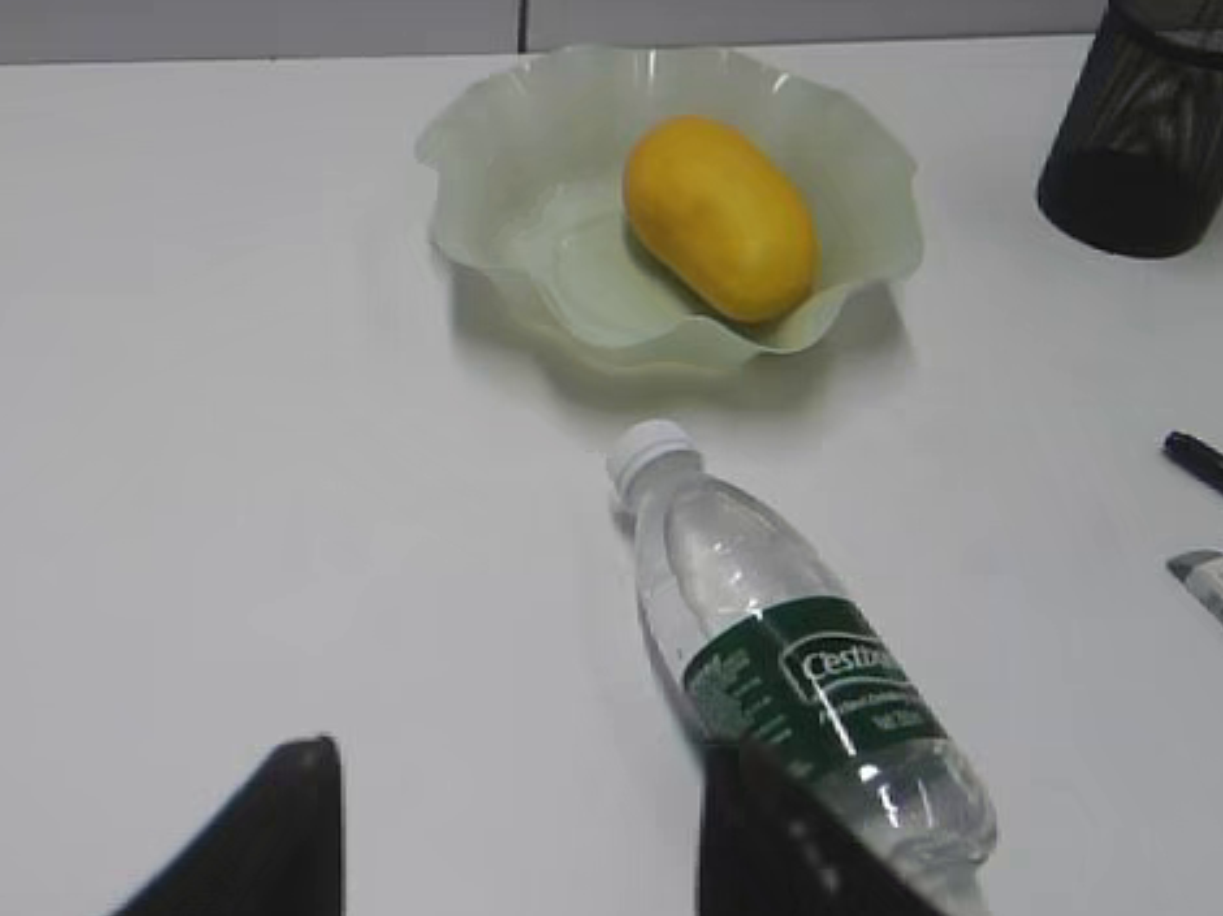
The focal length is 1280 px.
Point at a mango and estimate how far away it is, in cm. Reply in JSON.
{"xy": [711, 204], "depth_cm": 52.2}
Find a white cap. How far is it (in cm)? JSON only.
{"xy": [654, 438], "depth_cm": 44.9}
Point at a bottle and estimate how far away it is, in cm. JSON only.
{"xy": [763, 638], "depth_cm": 37.7}
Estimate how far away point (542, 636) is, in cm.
43.2
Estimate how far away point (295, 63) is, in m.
0.683
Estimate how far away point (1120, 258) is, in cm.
58.1
